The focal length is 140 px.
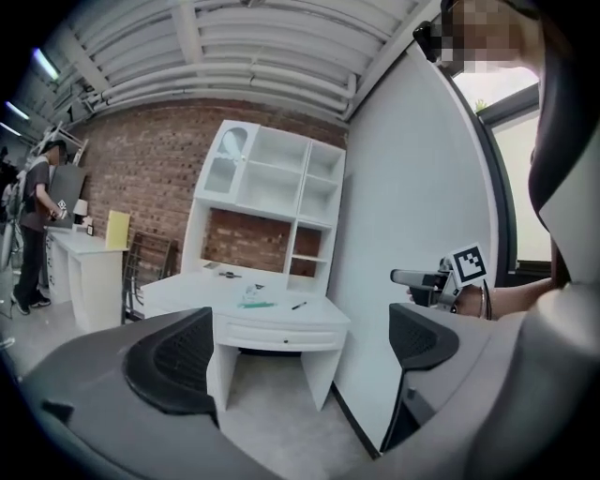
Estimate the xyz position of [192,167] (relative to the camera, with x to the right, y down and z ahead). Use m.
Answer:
(-1.052, -0.681, 1.046)

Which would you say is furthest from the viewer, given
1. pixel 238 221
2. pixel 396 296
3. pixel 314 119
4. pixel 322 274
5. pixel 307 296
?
pixel 314 119

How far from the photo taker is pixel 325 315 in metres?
0.67

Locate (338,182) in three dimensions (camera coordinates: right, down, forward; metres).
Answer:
(0.268, -0.445, 1.041)

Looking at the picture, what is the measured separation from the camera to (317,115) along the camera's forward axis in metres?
1.36

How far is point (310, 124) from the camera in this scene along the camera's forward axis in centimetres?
134.8

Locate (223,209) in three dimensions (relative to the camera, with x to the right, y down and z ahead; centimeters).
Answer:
(-69.8, -25.9, 111.5)

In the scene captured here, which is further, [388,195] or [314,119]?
[314,119]

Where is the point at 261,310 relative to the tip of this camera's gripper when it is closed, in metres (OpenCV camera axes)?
(-0.206, 0.274, 0.483)

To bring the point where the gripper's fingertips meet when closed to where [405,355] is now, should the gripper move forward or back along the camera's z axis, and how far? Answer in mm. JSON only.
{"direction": "back", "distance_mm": 41}

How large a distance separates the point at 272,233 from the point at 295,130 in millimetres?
1139

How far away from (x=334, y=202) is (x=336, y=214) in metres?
0.11

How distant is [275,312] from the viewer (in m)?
0.60

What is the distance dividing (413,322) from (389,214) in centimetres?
87.5

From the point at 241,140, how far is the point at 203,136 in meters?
0.67

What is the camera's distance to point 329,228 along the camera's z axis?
102.0 centimetres

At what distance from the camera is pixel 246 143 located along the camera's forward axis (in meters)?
0.86

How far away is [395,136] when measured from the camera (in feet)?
2.54

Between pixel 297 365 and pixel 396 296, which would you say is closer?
pixel 396 296

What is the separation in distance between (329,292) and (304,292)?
0.42m

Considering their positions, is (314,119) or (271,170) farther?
(314,119)

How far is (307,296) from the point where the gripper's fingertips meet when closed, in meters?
0.86

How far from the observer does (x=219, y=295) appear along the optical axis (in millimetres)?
637

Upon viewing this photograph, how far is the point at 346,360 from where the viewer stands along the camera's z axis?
0.81 metres

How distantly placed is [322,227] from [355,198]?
444 mm

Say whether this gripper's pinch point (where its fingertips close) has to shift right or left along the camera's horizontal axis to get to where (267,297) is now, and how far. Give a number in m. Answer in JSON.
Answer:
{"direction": "left", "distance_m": 0.219}

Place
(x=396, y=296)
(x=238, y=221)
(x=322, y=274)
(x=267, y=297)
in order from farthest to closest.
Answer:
(x=238, y=221)
(x=322, y=274)
(x=267, y=297)
(x=396, y=296)
